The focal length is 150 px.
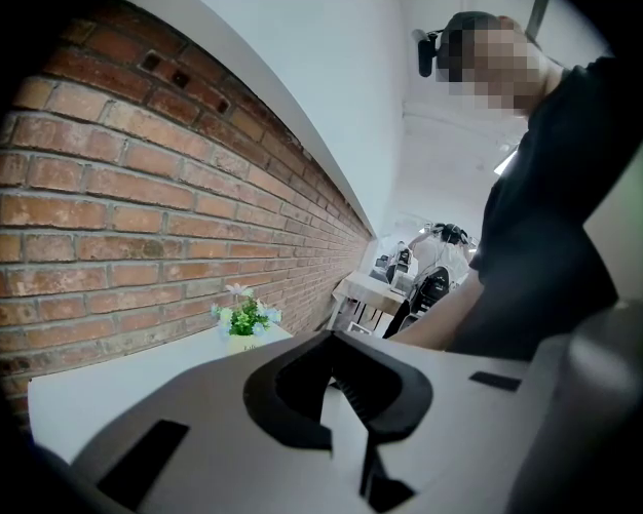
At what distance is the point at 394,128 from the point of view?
1169 millimetres

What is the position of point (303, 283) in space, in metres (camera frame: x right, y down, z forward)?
(-0.118, 0.176, 1.005)

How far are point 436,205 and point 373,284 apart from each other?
2.113m

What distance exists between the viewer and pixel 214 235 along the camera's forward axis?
374 millimetres

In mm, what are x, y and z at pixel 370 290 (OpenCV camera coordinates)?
(553, 386, 1689)

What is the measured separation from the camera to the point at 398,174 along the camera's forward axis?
2541mm

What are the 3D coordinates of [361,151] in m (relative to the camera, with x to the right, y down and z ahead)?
(0.195, -0.530, 0.673)

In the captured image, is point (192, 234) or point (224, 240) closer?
point (192, 234)

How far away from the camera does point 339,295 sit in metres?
1.771

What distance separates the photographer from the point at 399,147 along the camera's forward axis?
176.5cm

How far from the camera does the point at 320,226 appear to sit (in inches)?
36.60

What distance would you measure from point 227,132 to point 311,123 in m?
0.215

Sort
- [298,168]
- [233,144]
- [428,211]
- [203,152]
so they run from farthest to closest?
[428,211] → [298,168] → [233,144] → [203,152]

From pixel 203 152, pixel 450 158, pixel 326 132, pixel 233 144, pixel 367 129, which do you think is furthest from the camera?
pixel 450 158

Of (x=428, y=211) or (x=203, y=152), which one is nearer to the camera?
(x=203, y=152)

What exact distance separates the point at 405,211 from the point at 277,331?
3.116 m

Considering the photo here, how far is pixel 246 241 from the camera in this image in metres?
0.482

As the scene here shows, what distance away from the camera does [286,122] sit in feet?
1.166

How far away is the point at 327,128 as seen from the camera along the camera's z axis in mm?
390

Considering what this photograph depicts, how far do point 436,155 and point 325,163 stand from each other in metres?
2.769

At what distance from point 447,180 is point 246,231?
353.7 centimetres

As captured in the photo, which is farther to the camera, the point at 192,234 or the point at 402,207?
the point at 402,207

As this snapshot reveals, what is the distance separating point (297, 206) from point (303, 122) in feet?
1.151
